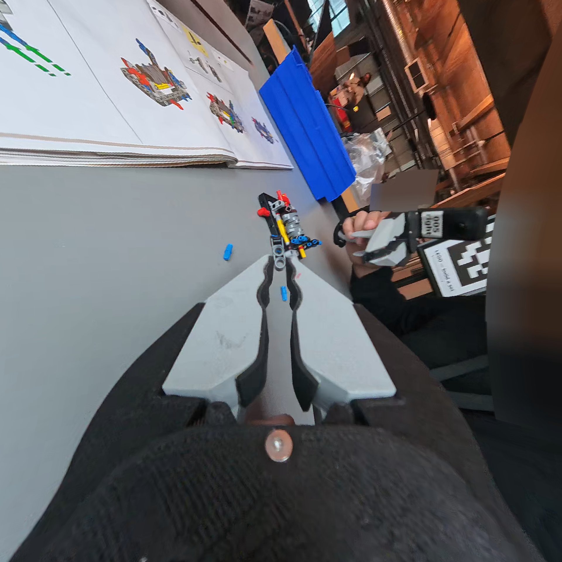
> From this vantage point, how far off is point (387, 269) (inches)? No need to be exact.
Approximately 18 in
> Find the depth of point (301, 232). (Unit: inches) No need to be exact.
Approximately 12 in
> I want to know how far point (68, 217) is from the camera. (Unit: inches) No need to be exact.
Approximately 4 in
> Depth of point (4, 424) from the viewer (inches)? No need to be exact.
Approximately 3 in
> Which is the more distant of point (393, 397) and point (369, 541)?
Point (393, 397)
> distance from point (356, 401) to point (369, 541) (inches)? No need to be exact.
Approximately 1 in
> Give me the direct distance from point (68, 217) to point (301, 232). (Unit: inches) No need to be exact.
Approximately 9 in
